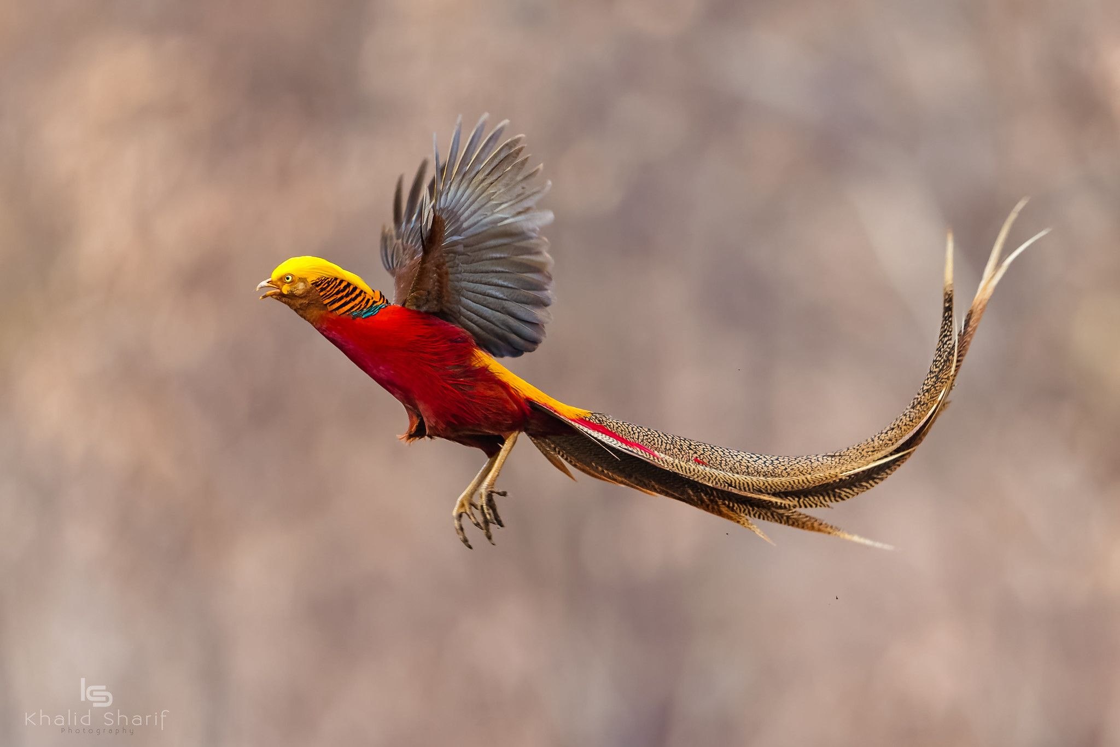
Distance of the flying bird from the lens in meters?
It's roughly 1.76 metres from the lens.
